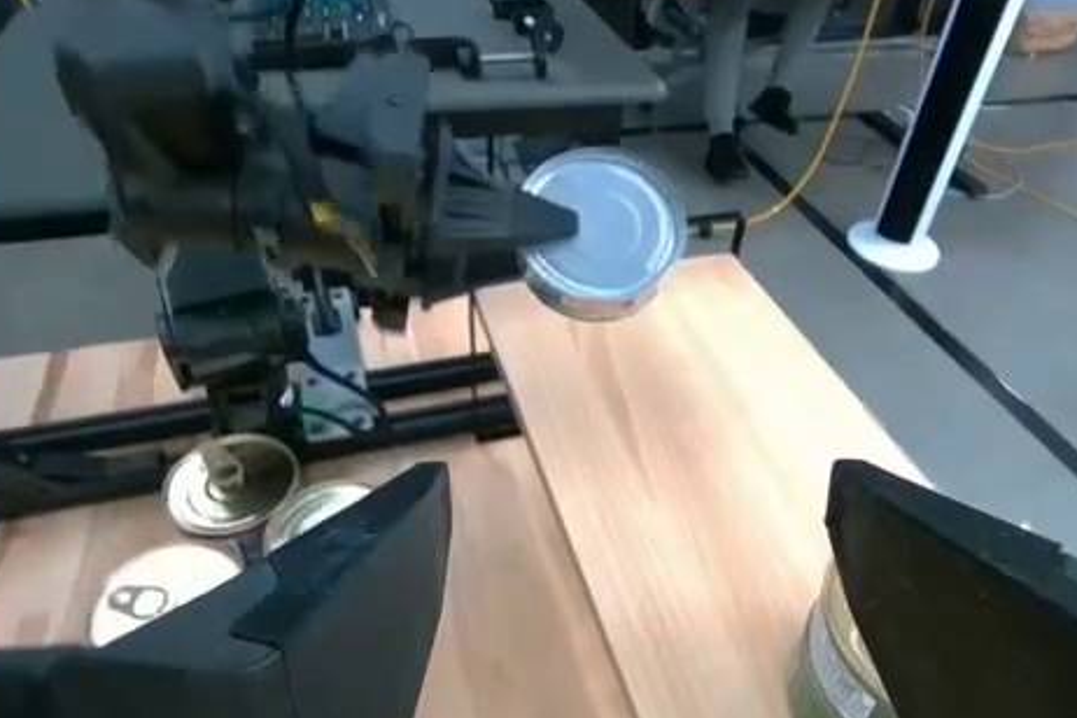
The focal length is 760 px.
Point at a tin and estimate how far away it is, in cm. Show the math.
Pixel: (593, 276)
Endpoints: (602, 149), (607, 319)
Span in the image = √((607 − 602)² + (319 − 149)²) = 170 px
Real span ≈ 8.6 cm
Distance = focal length × real span ÷ span in the image = 760 × 8.6 ÷ 170 = 38.4 cm
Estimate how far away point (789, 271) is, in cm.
244.7
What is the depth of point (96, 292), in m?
2.100
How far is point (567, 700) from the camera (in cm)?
45.0
